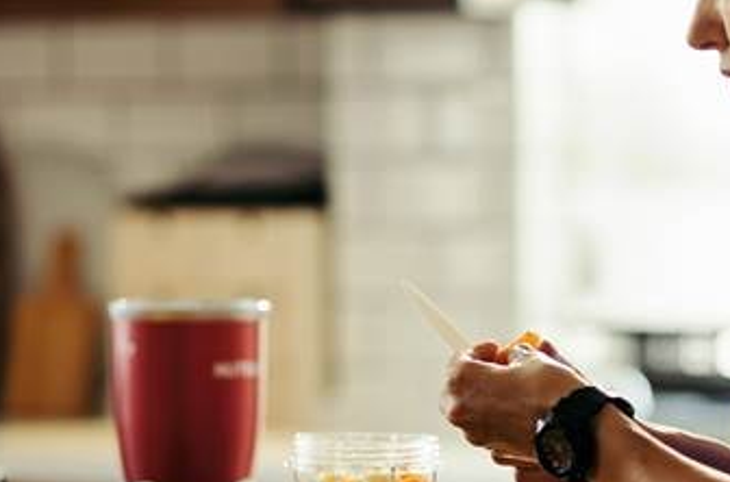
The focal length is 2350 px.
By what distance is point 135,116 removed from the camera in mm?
4820

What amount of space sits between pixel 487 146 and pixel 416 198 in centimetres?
17

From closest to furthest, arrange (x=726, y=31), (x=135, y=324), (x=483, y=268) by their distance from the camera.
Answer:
(x=726, y=31), (x=135, y=324), (x=483, y=268)

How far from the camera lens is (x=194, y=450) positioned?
7.88 feet

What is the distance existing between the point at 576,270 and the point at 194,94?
873mm

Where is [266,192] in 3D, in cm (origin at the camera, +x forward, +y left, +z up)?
(459, 19, 9)

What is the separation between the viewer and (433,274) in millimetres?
4412

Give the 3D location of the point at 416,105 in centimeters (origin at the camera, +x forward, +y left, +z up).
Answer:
(442, -10, 25)

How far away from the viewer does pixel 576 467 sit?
1.81 metres

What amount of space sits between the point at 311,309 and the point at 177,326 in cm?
209

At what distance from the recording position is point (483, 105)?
438 centimetres

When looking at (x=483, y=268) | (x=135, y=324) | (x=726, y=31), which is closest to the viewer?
(x=726, y=31)

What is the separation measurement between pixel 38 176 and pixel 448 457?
4.23 ft

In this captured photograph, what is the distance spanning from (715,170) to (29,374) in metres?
1.44

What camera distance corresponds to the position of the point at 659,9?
14.8 ft

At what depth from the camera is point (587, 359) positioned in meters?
4.44

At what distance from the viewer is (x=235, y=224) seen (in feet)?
15.0

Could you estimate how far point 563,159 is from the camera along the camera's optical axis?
4507mm

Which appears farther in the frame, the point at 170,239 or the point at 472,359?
the point at 170,239

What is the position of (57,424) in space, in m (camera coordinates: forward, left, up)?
(4.65, 0.60, -0.36)

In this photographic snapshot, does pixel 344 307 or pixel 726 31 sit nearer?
pixel 726 31

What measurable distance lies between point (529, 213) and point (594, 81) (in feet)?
1.15

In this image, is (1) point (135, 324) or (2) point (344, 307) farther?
(2) point (344, 307)
